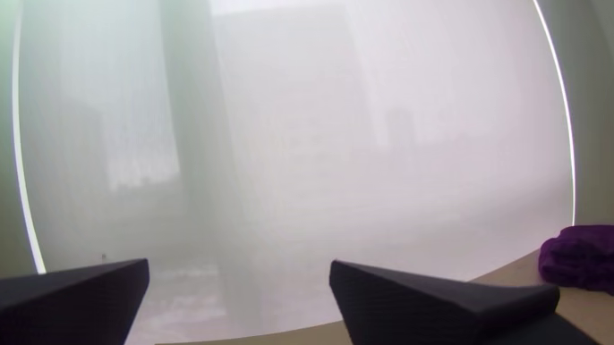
Q1. Compute the depth of point 269,95 in camera coordinates.
A. 67 cm
B. 112 cm
A1. A

Q2. Compute the depth of point 63,193 in camera coordinates.
A. 176 cm
B. 101 cm
C. 307 cm
D. 58 cm
A2. D

Q3. Compute the depth of point 34,65 in camera coordinates.
A. 27 cm
B. 13 cm
C. 54 cm
D. 6 cm
A3. C

Q4. Compute the depth of point 378,132 in camera coordinates.
A. 26 cm
B. 72 cm
C. 43 cm
A4. B

Q5. Compute the depth of point 192,215 in camera coordinates.
A. 38 cm
B. 64 cm
A5. B

